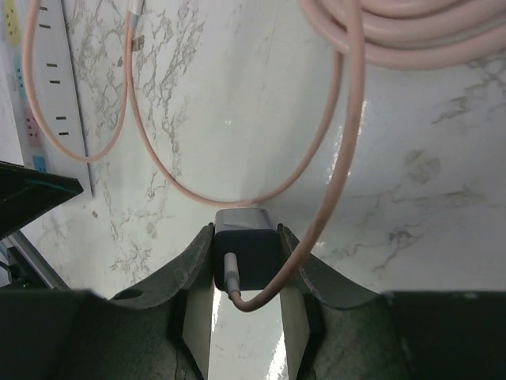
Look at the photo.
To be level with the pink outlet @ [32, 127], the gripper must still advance one hundred thirty-seven millimetres.
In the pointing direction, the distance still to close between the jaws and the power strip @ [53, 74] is one hundred fifty-nine millimetres.
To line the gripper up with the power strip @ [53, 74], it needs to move one hundred sixty-two millimetres left.
